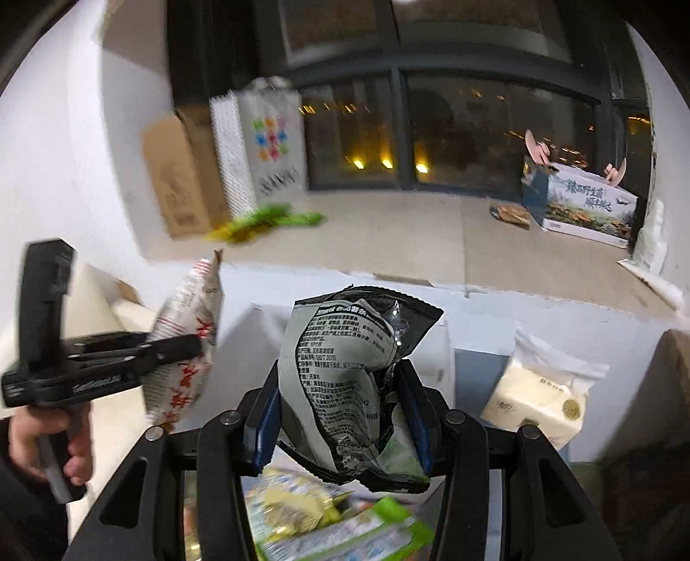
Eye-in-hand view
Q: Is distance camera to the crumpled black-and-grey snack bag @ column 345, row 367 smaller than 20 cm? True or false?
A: true
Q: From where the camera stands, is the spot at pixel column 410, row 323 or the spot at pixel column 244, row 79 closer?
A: the spot at pixel column 410, row 323
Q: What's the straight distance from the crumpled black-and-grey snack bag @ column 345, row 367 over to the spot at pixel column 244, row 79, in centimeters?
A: 127.7 cm
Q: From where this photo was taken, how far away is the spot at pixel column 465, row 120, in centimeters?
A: 60.8 cm
